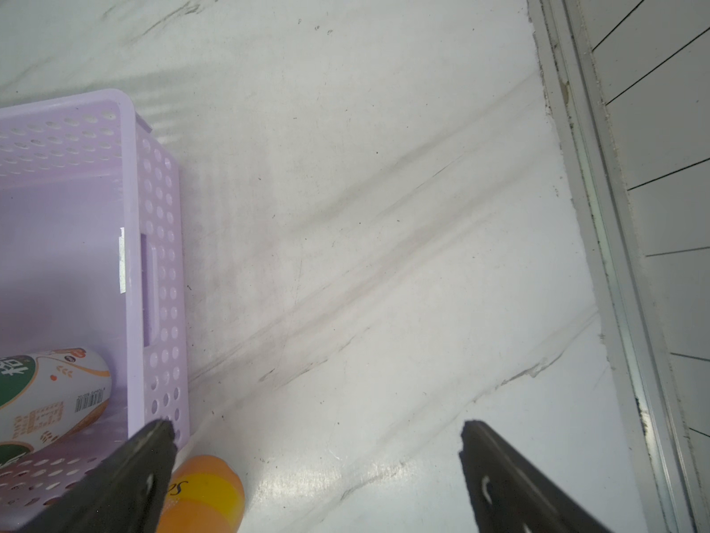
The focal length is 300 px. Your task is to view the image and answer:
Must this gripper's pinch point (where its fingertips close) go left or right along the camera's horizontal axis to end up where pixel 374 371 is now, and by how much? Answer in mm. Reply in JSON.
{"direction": "right", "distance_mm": 26}

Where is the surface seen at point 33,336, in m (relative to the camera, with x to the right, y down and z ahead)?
(-0.297, 0.060, 0.238)

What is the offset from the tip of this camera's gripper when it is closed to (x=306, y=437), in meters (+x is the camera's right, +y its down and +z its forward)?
(-0.029, 0.081, 0.149)

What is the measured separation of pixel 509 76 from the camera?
0.281m

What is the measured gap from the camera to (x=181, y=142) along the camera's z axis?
0.262 metres

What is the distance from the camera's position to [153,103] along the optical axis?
26.5 centimetres

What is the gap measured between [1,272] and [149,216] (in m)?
0.200

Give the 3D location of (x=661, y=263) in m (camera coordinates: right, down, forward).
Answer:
(0.264, -0.002, 0.298)

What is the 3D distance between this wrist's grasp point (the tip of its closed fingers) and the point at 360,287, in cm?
16.6

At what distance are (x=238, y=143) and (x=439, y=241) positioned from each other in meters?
0.198

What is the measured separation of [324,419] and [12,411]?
0.204m

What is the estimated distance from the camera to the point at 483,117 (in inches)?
10.88

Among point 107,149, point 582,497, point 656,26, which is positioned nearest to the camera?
point 107,149

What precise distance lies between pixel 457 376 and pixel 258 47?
0.328 meters

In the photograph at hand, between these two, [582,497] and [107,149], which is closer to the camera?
[107,149]

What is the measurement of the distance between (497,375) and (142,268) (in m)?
0.274

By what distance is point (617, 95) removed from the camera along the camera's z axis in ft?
1.032

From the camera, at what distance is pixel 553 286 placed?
26.4 centimetres

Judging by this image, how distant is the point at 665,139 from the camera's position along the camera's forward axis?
282 millimetres

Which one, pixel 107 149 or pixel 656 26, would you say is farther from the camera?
pixel 656 26

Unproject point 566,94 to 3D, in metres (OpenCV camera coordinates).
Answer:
(0.194, -0.150, 0.308)

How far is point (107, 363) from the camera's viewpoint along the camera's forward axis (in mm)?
239

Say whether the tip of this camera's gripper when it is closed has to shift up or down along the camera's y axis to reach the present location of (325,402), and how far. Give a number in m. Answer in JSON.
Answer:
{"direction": "down", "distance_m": 0.054}

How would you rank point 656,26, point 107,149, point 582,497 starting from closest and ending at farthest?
point 107,149 < point 582,497 < point 656,26

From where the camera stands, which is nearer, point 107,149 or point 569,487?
point 107,149

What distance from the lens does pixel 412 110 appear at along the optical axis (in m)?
0.274

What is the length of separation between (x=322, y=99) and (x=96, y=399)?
30.8 centimetres
